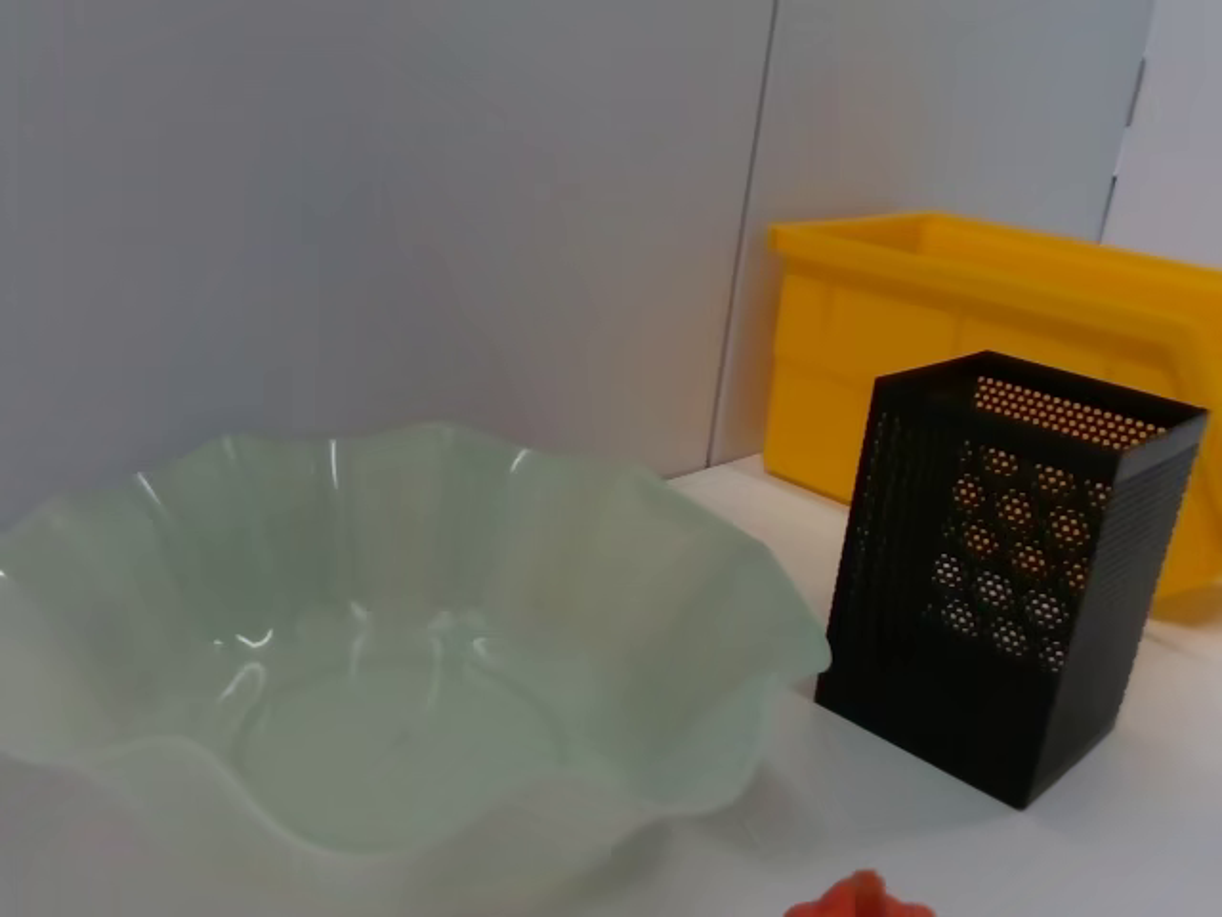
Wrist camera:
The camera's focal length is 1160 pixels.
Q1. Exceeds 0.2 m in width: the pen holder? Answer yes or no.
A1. no

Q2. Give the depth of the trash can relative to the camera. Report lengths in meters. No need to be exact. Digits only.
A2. 0.48

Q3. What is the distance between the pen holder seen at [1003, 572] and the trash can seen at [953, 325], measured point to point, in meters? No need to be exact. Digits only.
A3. 0.18

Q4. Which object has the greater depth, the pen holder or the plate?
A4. plate

